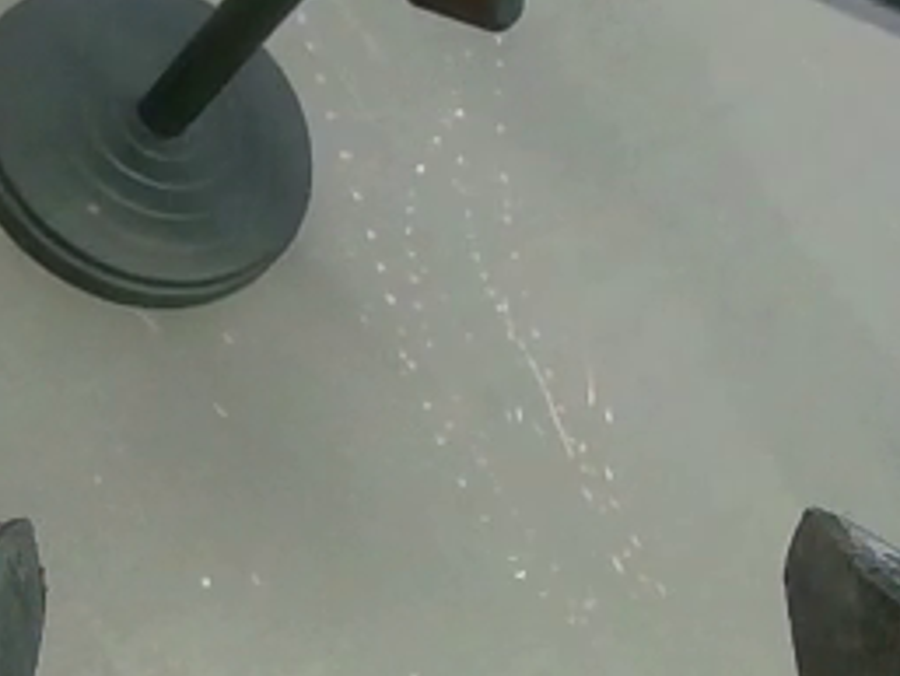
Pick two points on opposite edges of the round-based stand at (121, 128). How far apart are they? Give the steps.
True size ≈ 11.1 cm
Endpoints: (7, 14), (264, 271)
Apparent size = √((264 − 7)² + (271 − 14)²) = 363 px
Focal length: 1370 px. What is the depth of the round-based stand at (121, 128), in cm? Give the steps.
Depth = focal length × true size ÷ apparent size = 1370 × 11.1 ÷ 363 = 41.9 cm
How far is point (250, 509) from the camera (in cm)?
41.6
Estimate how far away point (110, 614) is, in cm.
38.4
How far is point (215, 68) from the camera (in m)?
0.38
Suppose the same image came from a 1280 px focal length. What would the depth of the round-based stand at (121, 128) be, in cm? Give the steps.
Depth = focal length × true size ÷ apparent size = 1280 × 11.1 ÷ 363 = 39.1 cm
